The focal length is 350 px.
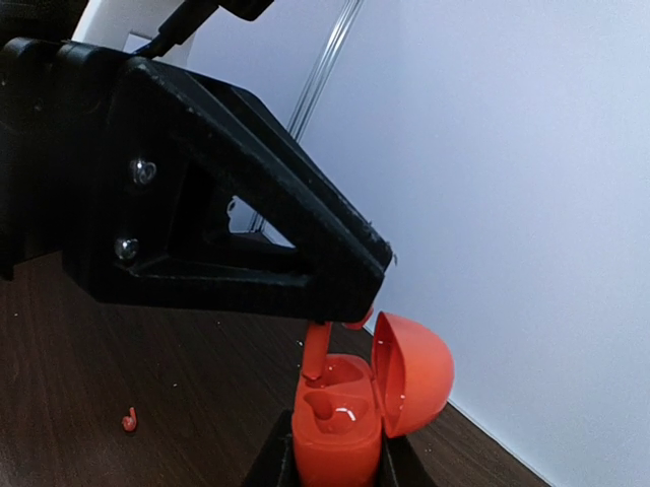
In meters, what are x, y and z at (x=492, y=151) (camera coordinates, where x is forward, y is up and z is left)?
(0.562, 0.162, -0.293)

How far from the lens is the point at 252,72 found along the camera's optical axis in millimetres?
675

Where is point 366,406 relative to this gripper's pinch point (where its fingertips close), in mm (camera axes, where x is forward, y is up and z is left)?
(-17, 15, -7)

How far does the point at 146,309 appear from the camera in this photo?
0.468m

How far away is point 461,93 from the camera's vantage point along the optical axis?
591 millimetres

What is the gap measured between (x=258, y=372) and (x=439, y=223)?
0.415 m

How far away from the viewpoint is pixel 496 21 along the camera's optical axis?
529 mm

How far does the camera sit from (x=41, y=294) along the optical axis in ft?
1.222

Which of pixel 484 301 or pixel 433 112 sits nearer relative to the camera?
pixel 484 301

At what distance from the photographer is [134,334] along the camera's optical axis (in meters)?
0.415

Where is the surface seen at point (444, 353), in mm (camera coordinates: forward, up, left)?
(80, -28, -29)

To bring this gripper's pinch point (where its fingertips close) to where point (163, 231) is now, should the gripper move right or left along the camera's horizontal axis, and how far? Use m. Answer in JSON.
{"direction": "left", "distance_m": 0.047}

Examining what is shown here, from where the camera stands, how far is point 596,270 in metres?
0.449

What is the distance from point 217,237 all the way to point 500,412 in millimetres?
642

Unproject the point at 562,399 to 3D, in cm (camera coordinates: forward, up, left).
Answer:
(47.0, -28.0, -41.2)

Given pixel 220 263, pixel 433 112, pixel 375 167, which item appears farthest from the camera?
pixel 375 167

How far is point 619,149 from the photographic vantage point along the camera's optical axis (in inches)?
16.41

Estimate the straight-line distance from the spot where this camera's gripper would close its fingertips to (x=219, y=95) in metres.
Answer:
0.108

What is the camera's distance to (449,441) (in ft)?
1.571

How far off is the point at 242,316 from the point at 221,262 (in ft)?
1.632

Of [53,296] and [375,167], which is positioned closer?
[53,296]

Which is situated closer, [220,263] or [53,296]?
[220,263]

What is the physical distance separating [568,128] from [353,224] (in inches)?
22.93

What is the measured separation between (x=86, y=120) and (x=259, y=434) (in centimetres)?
40.9

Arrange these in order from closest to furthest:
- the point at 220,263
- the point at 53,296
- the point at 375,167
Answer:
1. the point at 220,263
2. the point at 53,296
3. the point at 375,167

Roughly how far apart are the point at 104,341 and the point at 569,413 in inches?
29.55

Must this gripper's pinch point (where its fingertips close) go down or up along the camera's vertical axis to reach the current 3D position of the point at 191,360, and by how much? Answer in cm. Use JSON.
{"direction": "down", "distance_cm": 10.9}
